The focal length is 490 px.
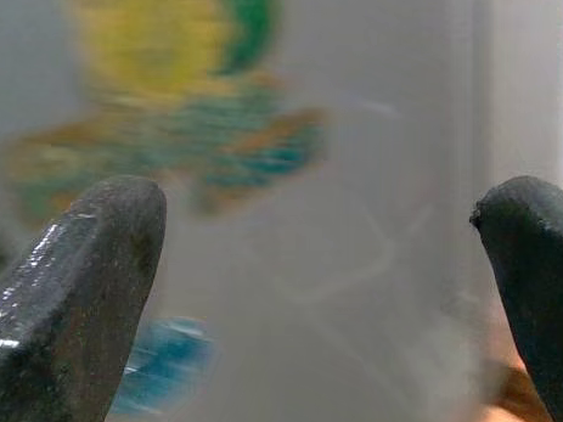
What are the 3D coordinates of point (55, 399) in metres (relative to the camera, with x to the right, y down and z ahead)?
(-0.028, 0.023, 0.062)

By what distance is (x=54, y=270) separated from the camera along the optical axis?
67 millimetres

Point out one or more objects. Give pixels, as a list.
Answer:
- sticker (175, 71)

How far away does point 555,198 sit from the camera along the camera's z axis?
8.3cm

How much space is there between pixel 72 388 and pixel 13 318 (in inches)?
0.51

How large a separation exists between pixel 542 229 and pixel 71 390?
2.90 inches

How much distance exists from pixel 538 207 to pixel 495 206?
0.012 metres

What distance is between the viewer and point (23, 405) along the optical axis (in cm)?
5.7

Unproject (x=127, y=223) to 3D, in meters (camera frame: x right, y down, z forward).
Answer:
(-0.024, 0.002, 0.075)

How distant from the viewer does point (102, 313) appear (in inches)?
2.93

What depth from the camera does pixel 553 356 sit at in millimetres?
79

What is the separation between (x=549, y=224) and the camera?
7.7cm

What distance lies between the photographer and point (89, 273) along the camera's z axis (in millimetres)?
69

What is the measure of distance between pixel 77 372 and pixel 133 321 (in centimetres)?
1.9

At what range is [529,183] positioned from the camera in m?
0.091
